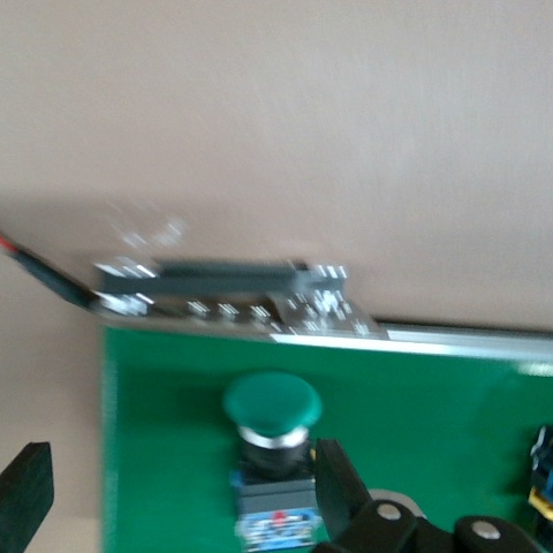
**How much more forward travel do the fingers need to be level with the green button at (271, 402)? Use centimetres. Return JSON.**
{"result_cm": 4.7}

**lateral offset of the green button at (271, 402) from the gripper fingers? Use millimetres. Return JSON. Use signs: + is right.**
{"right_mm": 37}

